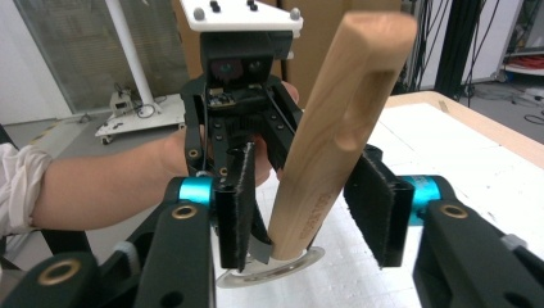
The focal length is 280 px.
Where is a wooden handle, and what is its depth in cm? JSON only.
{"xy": [371, 46], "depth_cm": 6.2}
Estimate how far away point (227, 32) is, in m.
0.168
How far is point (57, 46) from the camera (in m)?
2.396
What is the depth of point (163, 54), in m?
2.672
